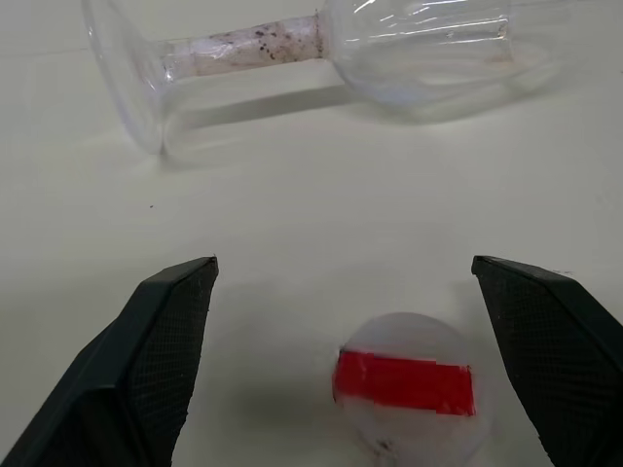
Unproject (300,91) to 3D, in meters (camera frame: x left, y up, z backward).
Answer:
(0.002, 0.068, -0.181)

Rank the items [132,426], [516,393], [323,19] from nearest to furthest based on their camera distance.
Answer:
[132,426], [516,393], [323,19]

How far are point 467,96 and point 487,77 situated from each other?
1.4cm

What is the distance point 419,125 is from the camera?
0.552 ft

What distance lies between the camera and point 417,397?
3.39 inches

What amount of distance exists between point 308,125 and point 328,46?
0.109 feet

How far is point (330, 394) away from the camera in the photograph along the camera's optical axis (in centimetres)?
9.4

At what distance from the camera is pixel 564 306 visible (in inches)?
2.69

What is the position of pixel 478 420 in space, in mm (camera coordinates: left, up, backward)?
(-40, -43, -87)

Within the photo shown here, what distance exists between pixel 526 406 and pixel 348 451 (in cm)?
3.9

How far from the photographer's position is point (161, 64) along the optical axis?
6.75 inches

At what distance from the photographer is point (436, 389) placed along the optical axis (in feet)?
0.283

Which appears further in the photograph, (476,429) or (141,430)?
(476,429)

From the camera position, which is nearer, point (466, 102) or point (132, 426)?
point (132, 426)

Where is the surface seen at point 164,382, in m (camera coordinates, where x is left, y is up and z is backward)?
(0.025, -0.026, -0.068)

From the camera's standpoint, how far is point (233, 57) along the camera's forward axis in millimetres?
159

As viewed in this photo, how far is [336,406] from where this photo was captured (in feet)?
0.303

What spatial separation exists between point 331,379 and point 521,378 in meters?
0.043

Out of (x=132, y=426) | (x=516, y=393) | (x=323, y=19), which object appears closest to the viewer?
(x=132, y=426)

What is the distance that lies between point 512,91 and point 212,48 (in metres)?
0.134

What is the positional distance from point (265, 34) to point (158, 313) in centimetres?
12.7

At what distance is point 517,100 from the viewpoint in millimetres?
171

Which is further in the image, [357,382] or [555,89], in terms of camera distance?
[555,89]
